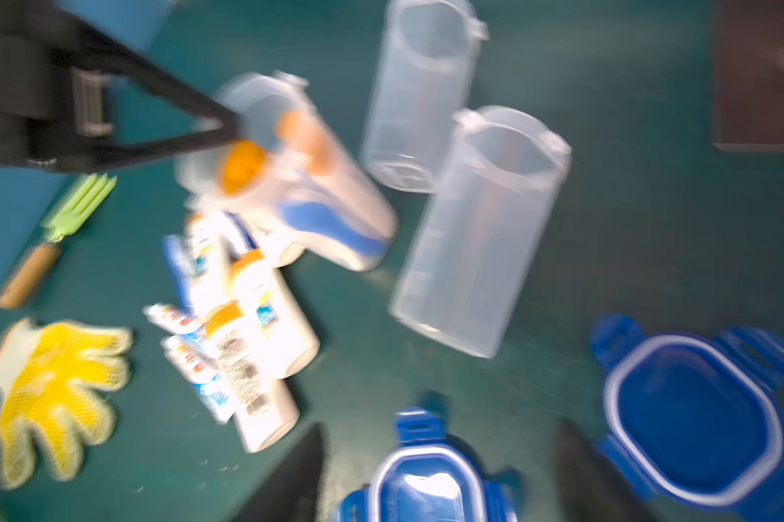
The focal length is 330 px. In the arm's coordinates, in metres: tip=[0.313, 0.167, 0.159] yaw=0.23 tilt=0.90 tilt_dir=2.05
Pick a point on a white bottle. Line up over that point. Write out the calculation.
White bottle: pixel (260, 291)
Going straight down, the gripper lands at: (498, 421)
Offset right in the image ≈ -0.202 m
Offset up in the image ≈ 0.098 m
Image right, in the arm's axes = (cos(yaw), sin(yaw)) = (cos(0.23), sin(0.23)) = (0.974, 0.228)
Image up, in the arm's axes = (-sin(yaw), cos(yaw)) = (-0.228, 0.974)
Move = offset right × image right + offset up × image up = -0.202 × (0.974, 0.228) + 0.098 × (-0.228, 0.974) = (-0.219, 0.049) m
Goal = tip + move = (0.313, 0.167) + (-0.219, 0.049) = (0.094, 0.216) m
Distance to move = √((-0.219)² + 0.049²) = 0.224 m
Lined up before moving (within 0.02 m)? 0.224 ≥ 0.02, so no
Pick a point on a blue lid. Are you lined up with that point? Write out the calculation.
Blue lid: pixel (433, 516)
Going straight down, the gripper lands at: (498, 421)
Offset right in the image ≈ -0.046 m
Offset up in the image ≈ -0.054 m
Image right, in the arm's axes = (cos(yaw), sin(yaw)) = (cos(0.23), sin(0.23)) = (0.974, 0.228)
Image up, in the arm's axes = (-sin(yaw), cos(yaw)) = (-0.228, 0.974)
Move = offset right × image right + offset up × image up = -0.046 × (0.974, 0.228) + (-0.054) × (-0.228, 0.974) = (-0.032, -0.063) m
Goal = tip + move = (0.313, 0.167) + (-0.032, -0.063) = (0.281, 0.104) m
Distance to move = √((-0.032)² + (-0.063)²) = 0.071 m
Lined up (within 0.02 m)? 0.071 ≥ 0.02, so no
